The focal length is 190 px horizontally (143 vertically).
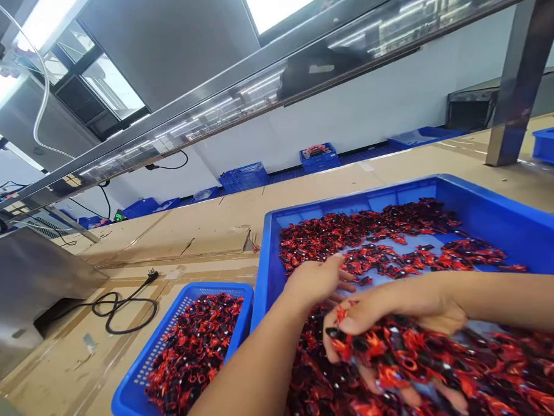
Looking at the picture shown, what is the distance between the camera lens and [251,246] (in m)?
0.639

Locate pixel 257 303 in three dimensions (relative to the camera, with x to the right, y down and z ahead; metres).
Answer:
(-0.035, 0.217, 0.326)

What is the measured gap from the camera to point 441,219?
0.520 m

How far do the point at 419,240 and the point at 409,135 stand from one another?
3396 millimetres

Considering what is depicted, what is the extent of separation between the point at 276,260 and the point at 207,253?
1.087 ft

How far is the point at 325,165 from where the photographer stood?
2.555 m

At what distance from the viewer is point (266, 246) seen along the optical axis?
0.447m

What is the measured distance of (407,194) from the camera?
0.550 metres

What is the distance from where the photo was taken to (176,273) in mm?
607

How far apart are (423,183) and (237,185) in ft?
8.682

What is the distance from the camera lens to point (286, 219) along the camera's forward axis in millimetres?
601

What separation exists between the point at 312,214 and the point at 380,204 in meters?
0.167

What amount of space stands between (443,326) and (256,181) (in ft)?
8.936

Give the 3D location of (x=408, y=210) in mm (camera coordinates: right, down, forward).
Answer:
(314, 8, 551)

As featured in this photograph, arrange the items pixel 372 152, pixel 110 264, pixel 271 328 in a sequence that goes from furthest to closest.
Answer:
pixel 372 152 → pixel 110 264 → pixel 271 328

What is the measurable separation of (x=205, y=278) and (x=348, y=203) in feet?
1.685

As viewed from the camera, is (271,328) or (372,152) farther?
(372,152)

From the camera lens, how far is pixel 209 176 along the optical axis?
3282 mm

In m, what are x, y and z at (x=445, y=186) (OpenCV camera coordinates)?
(0.359, -0.060, 0.510)

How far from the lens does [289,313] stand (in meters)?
0.234

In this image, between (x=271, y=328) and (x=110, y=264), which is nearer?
(x=271, y=328)

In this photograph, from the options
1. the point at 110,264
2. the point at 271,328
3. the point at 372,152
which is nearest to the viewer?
the point at 271,328
